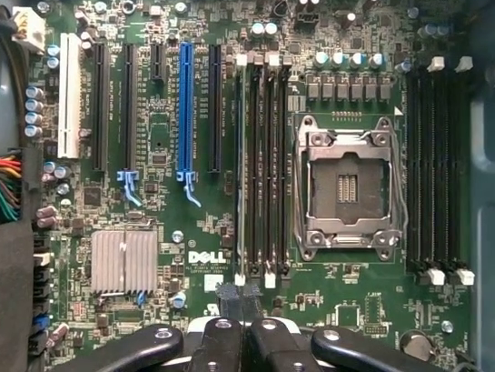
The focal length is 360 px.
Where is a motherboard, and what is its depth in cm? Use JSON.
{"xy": [265, 135], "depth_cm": 25.7}
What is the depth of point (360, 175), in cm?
25.6
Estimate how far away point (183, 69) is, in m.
0.25
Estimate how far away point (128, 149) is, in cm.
24.9
